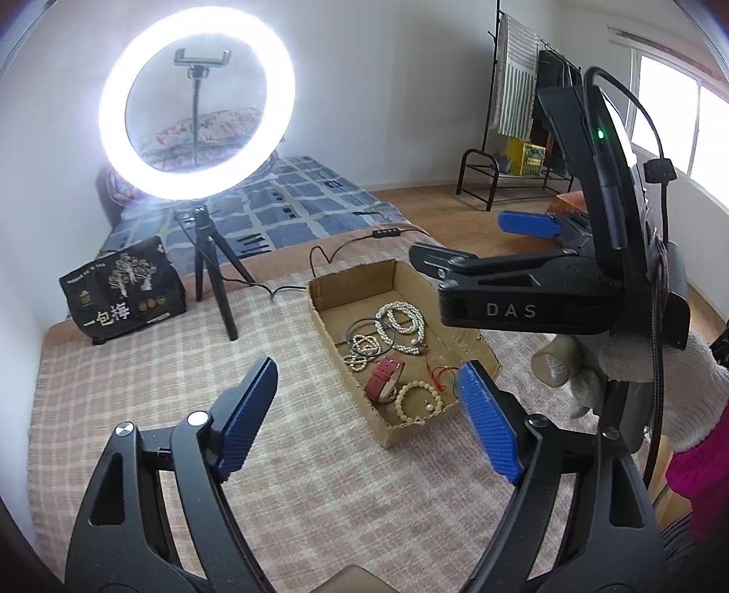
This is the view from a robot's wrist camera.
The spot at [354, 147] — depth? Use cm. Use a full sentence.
The camera sees the spot at [354, 147] at a depth of 163.0cm.
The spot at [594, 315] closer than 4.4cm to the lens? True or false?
false
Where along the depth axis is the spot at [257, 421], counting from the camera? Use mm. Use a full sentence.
The range from the camera to the spot at [257, 421] is 93mm.
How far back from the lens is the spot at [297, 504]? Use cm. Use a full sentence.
Looking through the camera, the spot at [297, 504] is about 22.1cm away.
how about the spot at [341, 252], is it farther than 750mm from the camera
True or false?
false
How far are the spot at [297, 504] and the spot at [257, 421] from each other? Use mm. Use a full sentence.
The straight-line distance between the spot at [297, 504] and the spot at [257, 421] is 216mm.
